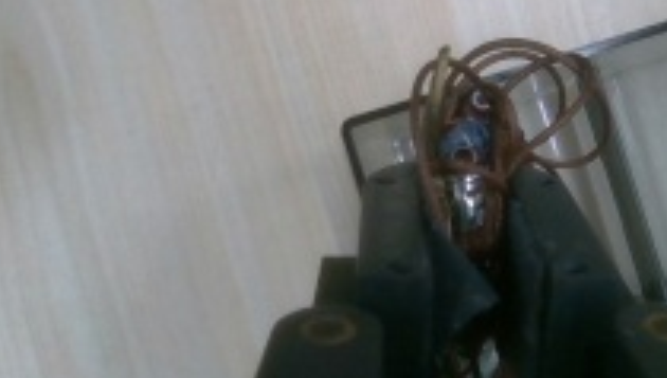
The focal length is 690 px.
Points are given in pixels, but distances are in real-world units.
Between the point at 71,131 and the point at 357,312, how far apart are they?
0.504 feet

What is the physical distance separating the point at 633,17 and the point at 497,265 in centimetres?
12.3

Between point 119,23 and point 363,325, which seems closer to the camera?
point 363,325

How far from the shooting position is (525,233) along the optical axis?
0.083 metres

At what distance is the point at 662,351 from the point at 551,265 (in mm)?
15

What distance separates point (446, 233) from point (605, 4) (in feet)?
0.406

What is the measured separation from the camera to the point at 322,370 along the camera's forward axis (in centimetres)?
6.5

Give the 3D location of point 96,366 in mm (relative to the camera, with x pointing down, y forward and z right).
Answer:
(51, 204, -67)

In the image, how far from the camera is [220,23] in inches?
7.80

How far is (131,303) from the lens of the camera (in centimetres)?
20.2

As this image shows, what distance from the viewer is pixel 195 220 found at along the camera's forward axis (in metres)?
0.200

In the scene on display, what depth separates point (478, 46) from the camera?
7.42 inches

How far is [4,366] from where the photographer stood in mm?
208

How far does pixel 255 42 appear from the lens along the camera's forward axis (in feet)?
0.646

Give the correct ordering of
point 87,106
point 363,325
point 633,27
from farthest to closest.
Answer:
point 87,106 > point 633,27 > point 363,325

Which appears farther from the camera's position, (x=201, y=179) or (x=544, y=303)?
(x=201, y=179)

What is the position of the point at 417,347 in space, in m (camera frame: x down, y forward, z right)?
(0.018, 0.078, 0.010)

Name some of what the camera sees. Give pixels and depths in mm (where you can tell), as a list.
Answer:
- table [84,30]: 203 mm
- tangled brown cord [500,119]
